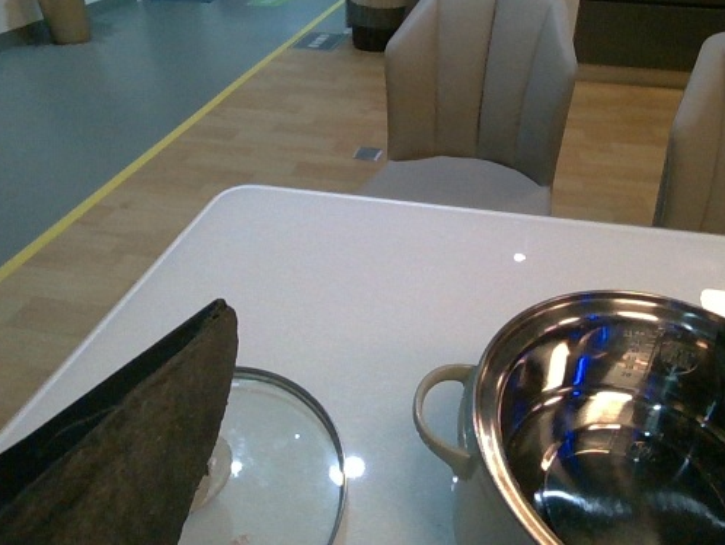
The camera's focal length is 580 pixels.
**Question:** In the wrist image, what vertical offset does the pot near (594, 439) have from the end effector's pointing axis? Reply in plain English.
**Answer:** Should be 30.2 centimeters down.

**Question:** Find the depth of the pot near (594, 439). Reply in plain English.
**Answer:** About 43.6 centimeters from the camera.

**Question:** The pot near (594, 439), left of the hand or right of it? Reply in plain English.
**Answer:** I'd say right.

